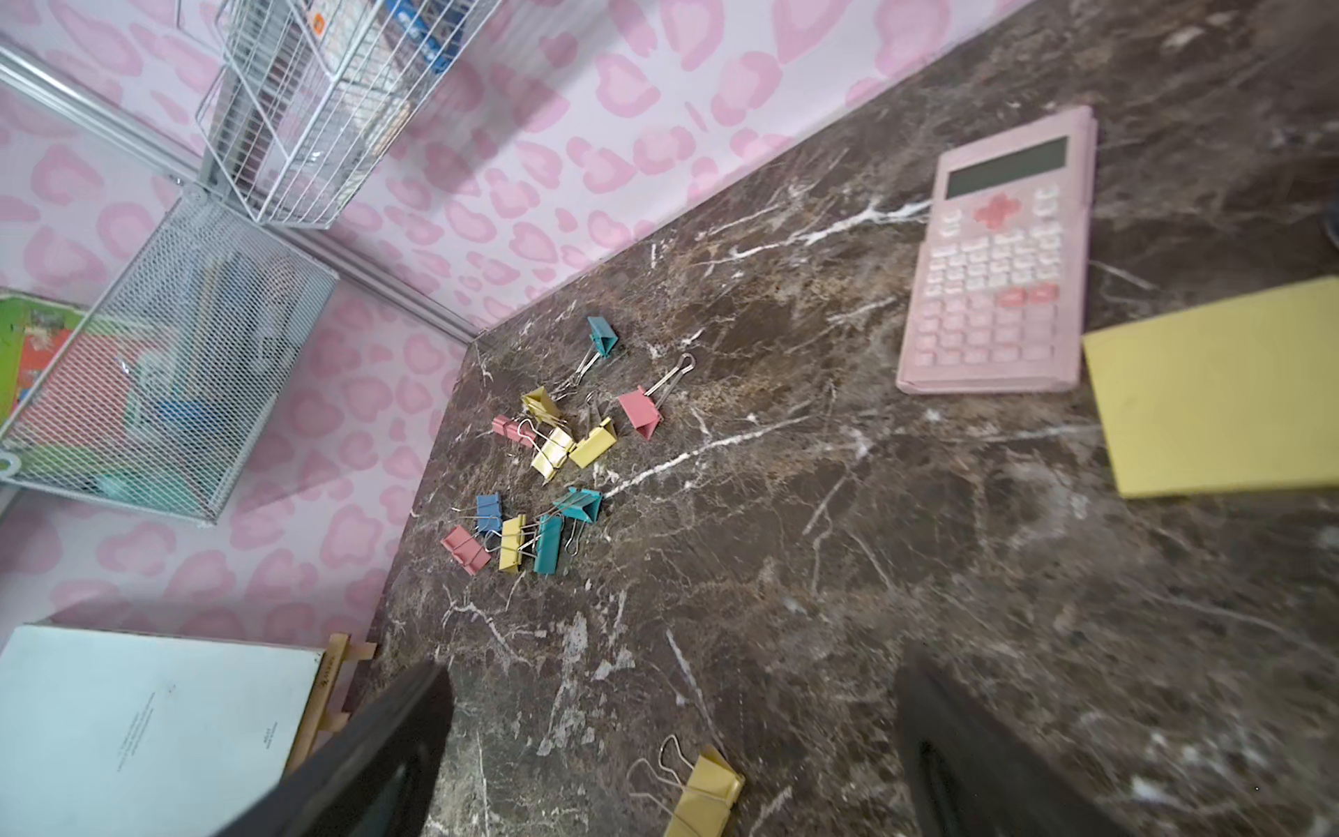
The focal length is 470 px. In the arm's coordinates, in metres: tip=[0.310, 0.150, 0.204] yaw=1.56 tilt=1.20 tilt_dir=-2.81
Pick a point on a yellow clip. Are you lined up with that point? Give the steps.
Yellow clip: pixel (509, 559)
Going straight down, the gripper lands at: (941, 736)
Error right in the picture ≈ -0.356 m
Error up in the picture ≈ 0.148 m
Picture right, in the arm's axes = (cos(yaw), sin(yaw)) = (cos(1.56), sin(1.56)) = (0.011, 1.000)
Picture up, in the arm's axes = (-sin(yaw), cos(yaw)) = (-1.000, 0.011)
Move = error right × picture right + error up × picture up = -0.356 × (0.011, 1.000) + 0.148 × (-1.000, 0.011) = (-0.152, -0.354) m
Goal = tip + move = (0.310, 0.150) + (-0.152, -0.354) = (0.158, -0.204) m
Length of the move = √((-0.152)² + (-0.354)²) = 0.385 m
Lined up (within 0.02 m)? 0.385 ≥ 0.02, so no
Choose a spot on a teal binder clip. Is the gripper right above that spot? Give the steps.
Teal binder clip: pixel (579, 507)
Going straight down, the gripper lands at: (941, 736)
Error right in the picture ≈ -0.253 m
Error up in the picture ≈ 0.172 m
Picture right, in the arm's axes = (cos(yaw), sin(yaw)) = (cos(1.56), sin(1.56)) = (0.011, 1.000)
Picture up, in the arm's axes = (-sin(yaw), cos(yaw)) = (-1.000, 0.011)
Move = error right × picture right + error up × picture up = -0.253 × (0.011, 1.000) + 0.172 × (-1.000, 0.011) = (-0.175, -0.251) m
Goal = tip + move = (0.310, 0.150) + (-0.175, -0.251) = (0.135, -0.101) m
Length of the move = √((-0.175)² + (-0.251)²) = 0.306 m
Lined up (within 0.02 m)? 0.306 ≥ 0.02, so no
